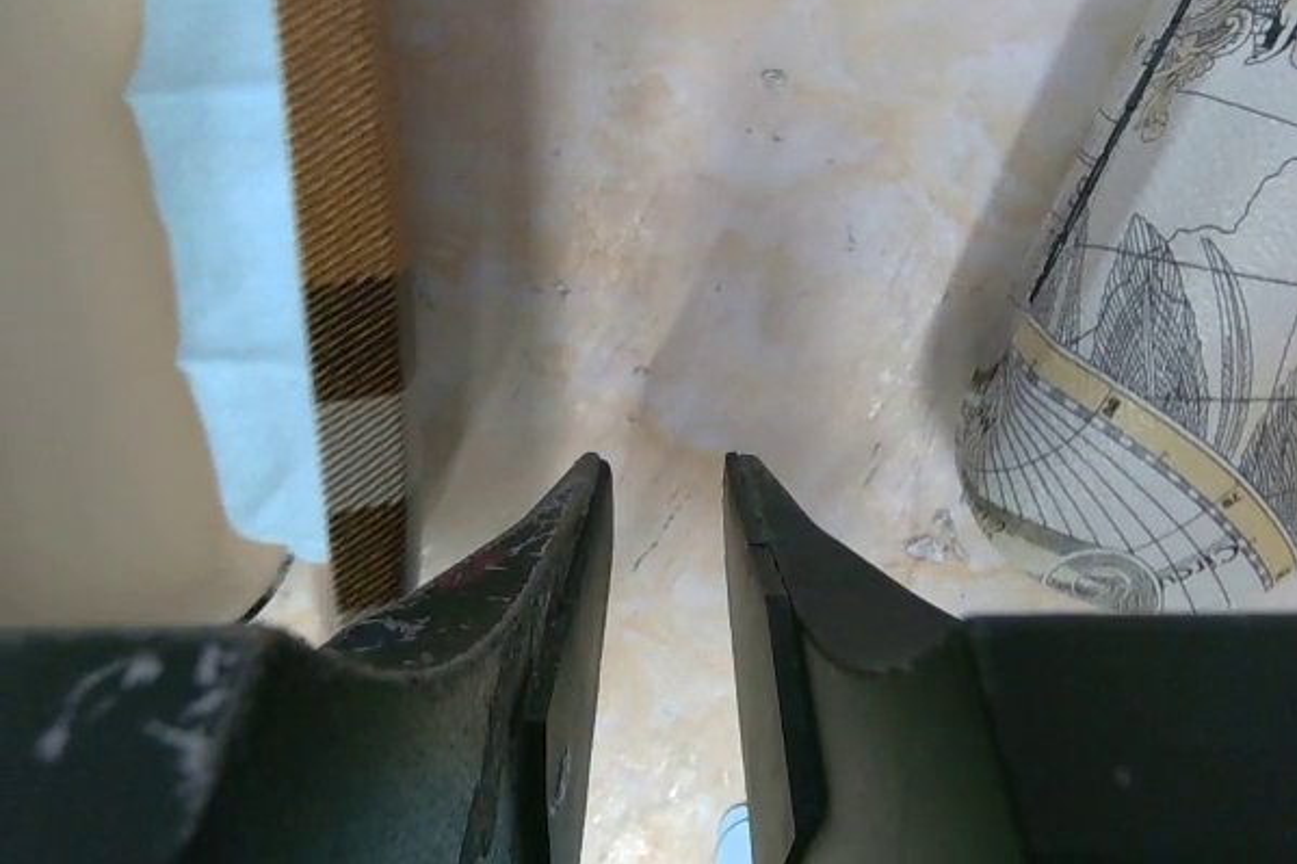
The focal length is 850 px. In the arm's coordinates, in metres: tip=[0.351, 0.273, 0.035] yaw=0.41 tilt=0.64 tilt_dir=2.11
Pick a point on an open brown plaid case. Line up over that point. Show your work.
Open brown plaid case: pixel (336, 152)
Going straight down, the gripper lands at: (683, 430)
Offset right in the image: about -0.040 m
Offset up in the image: about 0.054 m
Image right, in the arm's axes = (cos(yaw), sin(yaw)) = (cos(0.41), sin(0.41)) = (0.917, 0.399)
Image up, in the arm's axes = (-sin(yaw), cos(yaw)) = (-0.399, 0.917)
Move = offset right * image right + offset up * image up = -0.040 * (0.917, 0.399) + 0.054 * (-0.399, 0.917) = (-0.058, 0.034) m
Target = tip + move = (0.351, 0.273) + (-0.058, 0.034) = (0.293, 0.307) m
Length of the move = sqrt((-0.058)^2 + 0.034^2) = 0.067 m
Lined up before the move (within 0.02 m)? 0.067 >= 0.02, so no
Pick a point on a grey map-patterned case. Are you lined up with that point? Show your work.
Grey map-patterned case: pixel (1213, 325)
Going straight down, the gripper lands at: (683, 430)
Offset right in the image: about 0.077 m
Offset up in the image: about 0.032 m
Image right, in the arm's axes = (cos(yaw), sin(yaw)) = (cos(0.41), sin(0.41)) = (0.917, 0.399)
Image up, in the arm's axes = (-sin(yaw), cos(yaw)) = (-0.399, 0.917)
Move = offset right * image right + offset up * image up = 0.077 * (0.917, 0.399) + 0.032 * (-0.399, 0.917) = (0.058, 0.060) m
Target = tip + move = (0.351, 0.273) + (0.058, 0.060) = (0.409, 0.333) m
Length of the move = sqrt(0.058^2 + 0.060^2) = 0.083 m
Lined up (within 0.02 m)? 0.083 >= 0.02, so no
